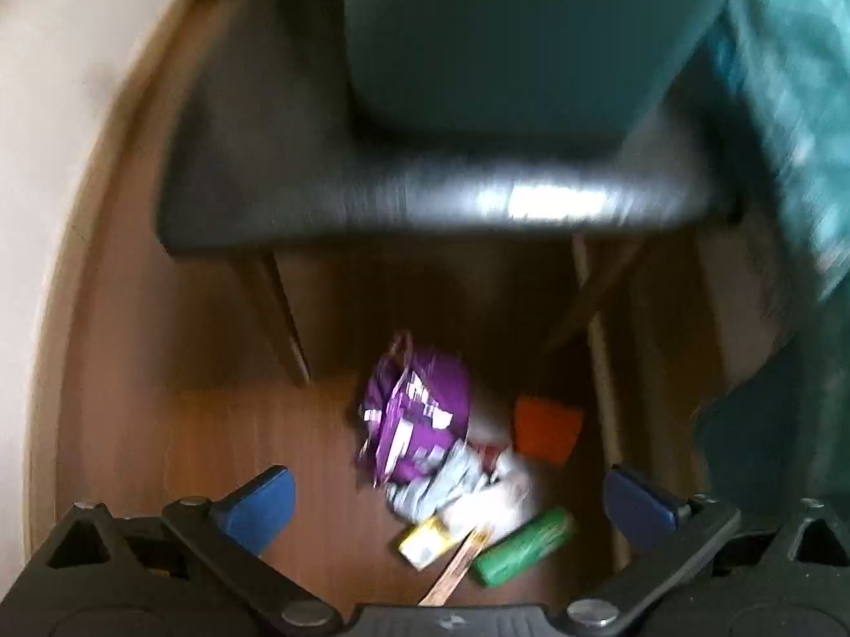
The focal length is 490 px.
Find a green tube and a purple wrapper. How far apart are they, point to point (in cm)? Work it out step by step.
Green tube: pixel (523, 548), depth ≈ 62.4 cm
Purple wrapper: pixel (416, 415), depth ≈ 63.5 cm
Offset across the image ≈ 23.5 cm
Depth offset = 63.5 - 62.4 = 1.1 cm
Distance = sqrt(offset across the image^2 + depth offset^2) = sqrt(23.5^2 + 1.1^2) = 23.5 cm
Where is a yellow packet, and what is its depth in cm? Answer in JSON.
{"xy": [426, 545], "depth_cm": 62.1}
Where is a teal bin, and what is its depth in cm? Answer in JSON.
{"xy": [520, 20], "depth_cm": 17.8}
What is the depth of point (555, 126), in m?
0.251
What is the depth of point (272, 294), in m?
0.391
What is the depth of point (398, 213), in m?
0.259
